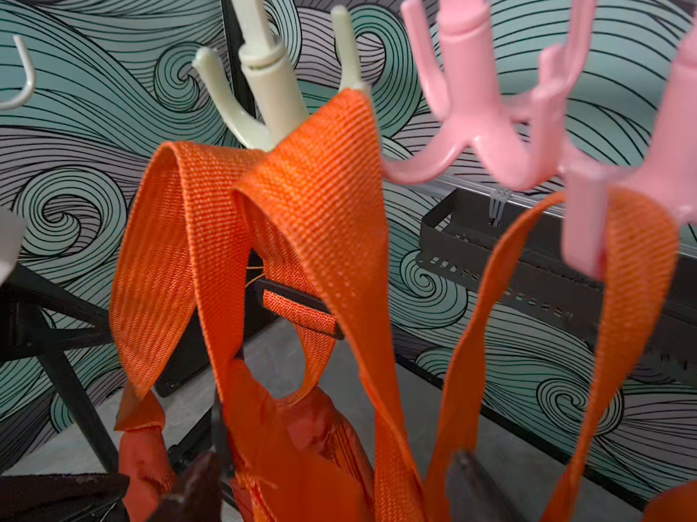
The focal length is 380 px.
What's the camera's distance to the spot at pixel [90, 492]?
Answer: 0.177 m.
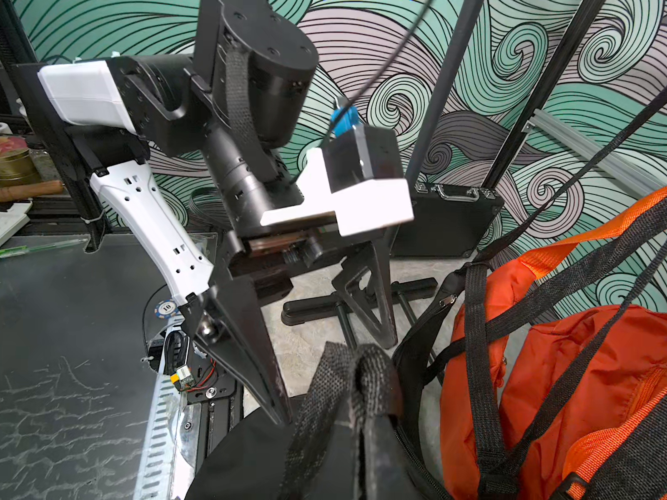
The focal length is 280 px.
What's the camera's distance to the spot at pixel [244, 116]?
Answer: 0.181 m.
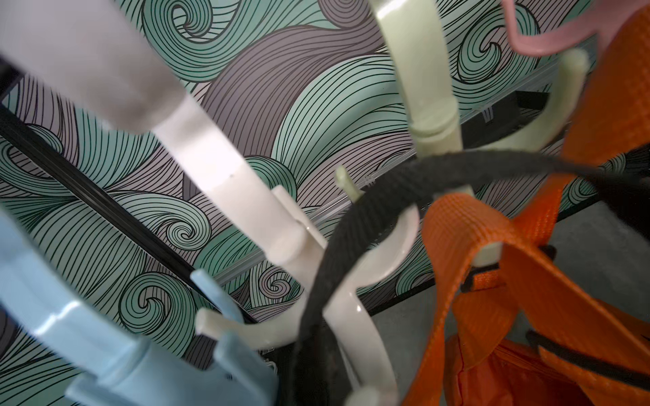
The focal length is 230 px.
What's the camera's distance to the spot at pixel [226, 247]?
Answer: 0.639 m.
